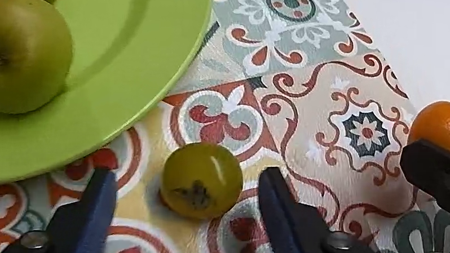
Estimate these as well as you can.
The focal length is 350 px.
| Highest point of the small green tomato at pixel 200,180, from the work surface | 2.6 cm. |
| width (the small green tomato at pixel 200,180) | 2.9 cm. |
